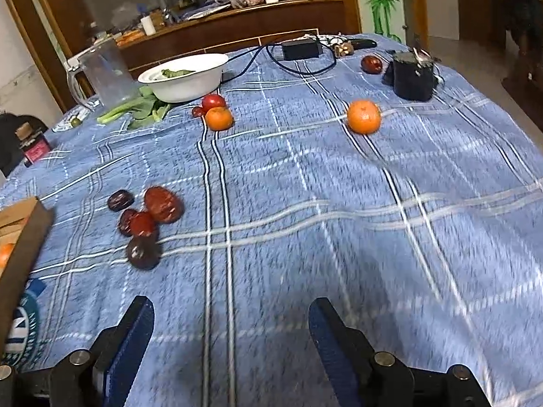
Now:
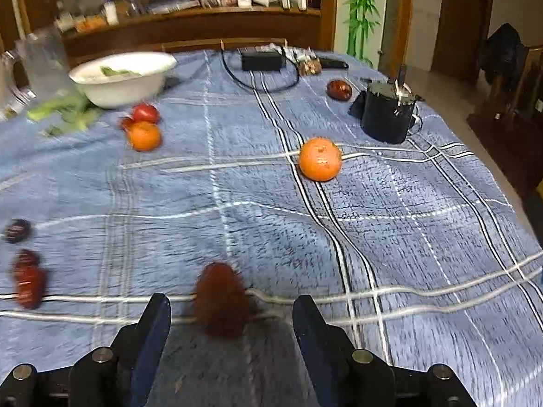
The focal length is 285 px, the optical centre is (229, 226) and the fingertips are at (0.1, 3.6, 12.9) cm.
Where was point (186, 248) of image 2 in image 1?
[272, 189]
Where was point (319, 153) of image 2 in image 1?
[362, 111]
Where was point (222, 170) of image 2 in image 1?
[289, 134]
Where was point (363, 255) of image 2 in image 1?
[406, 175]
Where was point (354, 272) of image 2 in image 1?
[401, 187]
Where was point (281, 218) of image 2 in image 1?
[341, 157]
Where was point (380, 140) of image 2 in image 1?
[411, 100]
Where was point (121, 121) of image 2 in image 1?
[192, 111]
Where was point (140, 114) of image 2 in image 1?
[209, 102]
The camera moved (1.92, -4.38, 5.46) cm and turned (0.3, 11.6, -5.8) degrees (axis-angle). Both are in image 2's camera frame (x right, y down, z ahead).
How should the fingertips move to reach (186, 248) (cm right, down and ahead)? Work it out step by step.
In image 1: (272, 189)
Lens distortion: small
Without the rotation = (272, 189) rotated by (-0.3, -11.6, 5.8) degrees = (217, 192)
Disparity in y = 192 - 248 = -56 px
Pixels from centre = 192 - 226 = -34 px
Depth = (focal length * move down - pixels from centre * move ahead) / disparity = (285 * (-4.38) - (-34) * 5.46) / (-56) = (-1248.3 - (-185.64)) / (-56) = -1062.66 / (-56) = 19.0 cm
Right of the camera = (x - centre x) * depth / focal length = (186 - 229) * 19.0 / 285 = -2.9 cm
Down from the camera = (y - centre y) * depth / focal length = (248 - 226) * 19.0 / 285 = 1.5 cm
From the fingertips = (right, down, depth) - fingertips = (-2.9, 1.5, 19.0) - (0.1, 3.6, 12.9) = (-3.0, -2.1, 6.1) cm
Would closing now pinch that exact spot? no
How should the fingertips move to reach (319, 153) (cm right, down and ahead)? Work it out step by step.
In image 1: (362, 111)
Lens distortion: too large to triangulate
Depth: about 21.1 cm
Right of the camera: about 7.0 cm
Down from the camera: about -5.7 cm
From the fingertips = (right, down, depth) - fingertips = (7.0, -5.7, 21.1) - (0.1, 3.6, 12.9) = (6.9, -9.3, 8.2) cm
Would closing now pinch that exact spot? no
